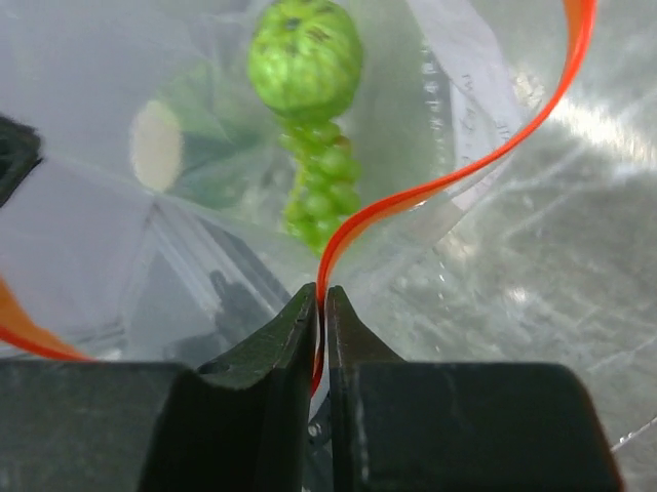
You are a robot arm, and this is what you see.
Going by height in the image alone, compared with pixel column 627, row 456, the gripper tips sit higher.
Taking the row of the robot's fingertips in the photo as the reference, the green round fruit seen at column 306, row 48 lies above it.
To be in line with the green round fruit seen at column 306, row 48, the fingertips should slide 1.2 centimetres left.
